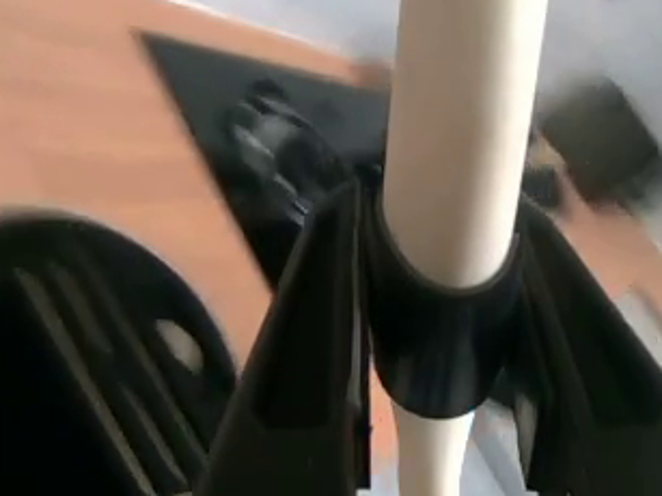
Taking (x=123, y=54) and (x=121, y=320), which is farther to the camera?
(x=123, y=54)

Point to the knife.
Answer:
(471, 48)

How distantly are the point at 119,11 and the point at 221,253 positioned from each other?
305mm

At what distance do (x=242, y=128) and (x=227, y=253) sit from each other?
0.199 meters

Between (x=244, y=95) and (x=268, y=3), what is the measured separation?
0.195 m

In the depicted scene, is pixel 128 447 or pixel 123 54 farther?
pixel 123 54

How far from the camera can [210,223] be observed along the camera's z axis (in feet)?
2.298

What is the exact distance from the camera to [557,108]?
1.744 m

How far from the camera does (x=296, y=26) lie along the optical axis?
3.526 ft

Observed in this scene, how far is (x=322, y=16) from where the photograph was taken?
1.060m

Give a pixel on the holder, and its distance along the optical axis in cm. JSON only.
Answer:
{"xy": [37, 391], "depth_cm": 23.9}

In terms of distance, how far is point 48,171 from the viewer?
579mm

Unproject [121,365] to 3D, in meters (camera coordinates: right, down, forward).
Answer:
(-0.077, 0.044, 0.267)

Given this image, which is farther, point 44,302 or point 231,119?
point 231,119

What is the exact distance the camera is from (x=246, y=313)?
665 mm

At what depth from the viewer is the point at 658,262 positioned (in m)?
1.851

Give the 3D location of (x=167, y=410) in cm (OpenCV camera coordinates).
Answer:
(-6.2, 6.2, 27.1)

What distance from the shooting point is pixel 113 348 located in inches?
10.55
